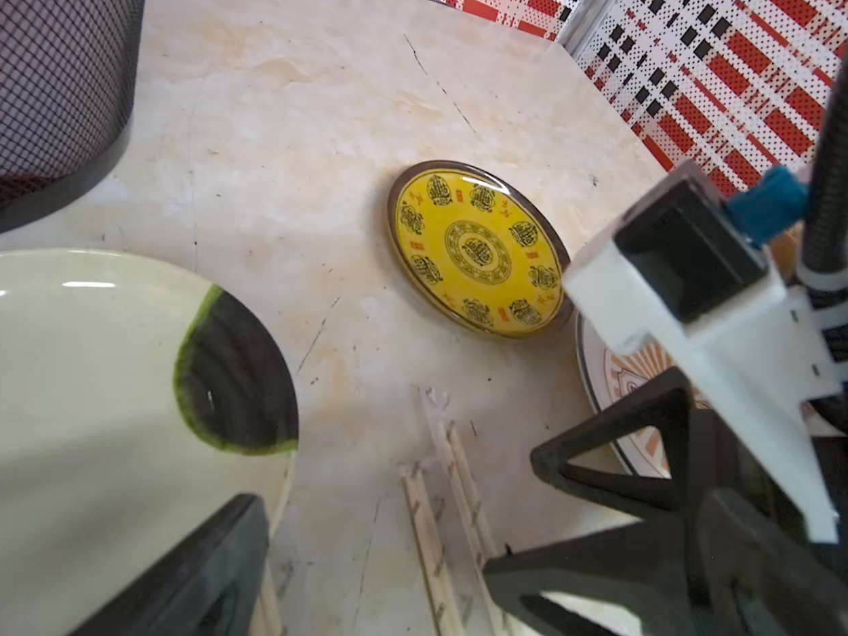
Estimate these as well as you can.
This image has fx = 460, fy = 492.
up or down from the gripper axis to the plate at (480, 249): down
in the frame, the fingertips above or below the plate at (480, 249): below
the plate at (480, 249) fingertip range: 0.25 metres
